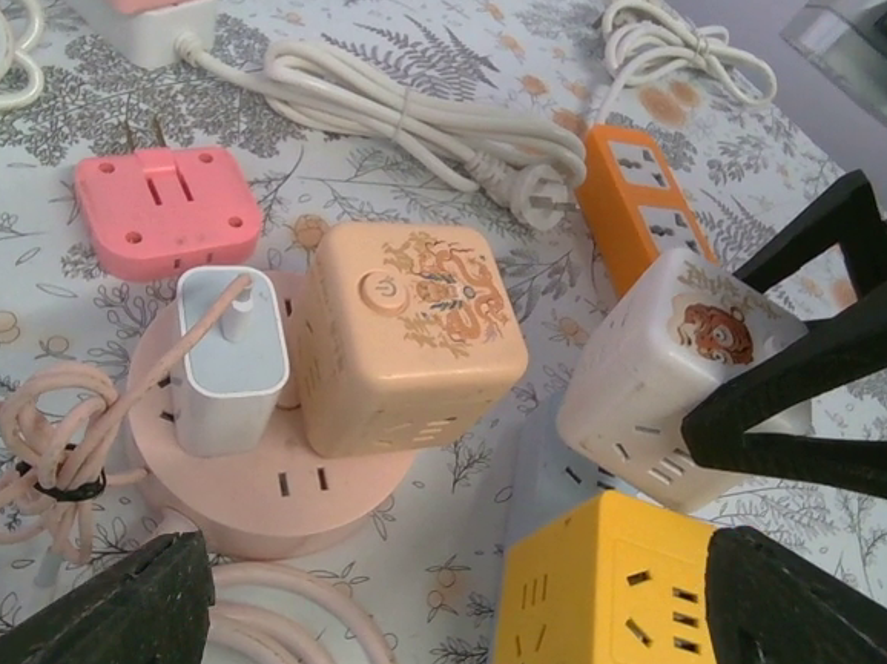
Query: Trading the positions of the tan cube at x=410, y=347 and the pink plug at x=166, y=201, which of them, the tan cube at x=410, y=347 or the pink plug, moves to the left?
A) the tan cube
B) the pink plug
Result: A) the tan cube
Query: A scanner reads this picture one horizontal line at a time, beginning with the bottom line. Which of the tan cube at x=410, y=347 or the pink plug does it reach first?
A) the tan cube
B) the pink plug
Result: A) the tan cube
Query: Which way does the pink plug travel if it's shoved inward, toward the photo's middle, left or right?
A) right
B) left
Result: A) right
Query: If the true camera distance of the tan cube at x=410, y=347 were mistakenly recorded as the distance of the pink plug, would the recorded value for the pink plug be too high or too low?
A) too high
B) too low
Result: B) too low
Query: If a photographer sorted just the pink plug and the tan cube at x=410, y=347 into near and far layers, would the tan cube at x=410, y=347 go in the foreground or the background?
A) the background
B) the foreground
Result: B) the foreground
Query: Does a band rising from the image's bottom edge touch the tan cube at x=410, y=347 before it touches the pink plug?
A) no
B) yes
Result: B) yes
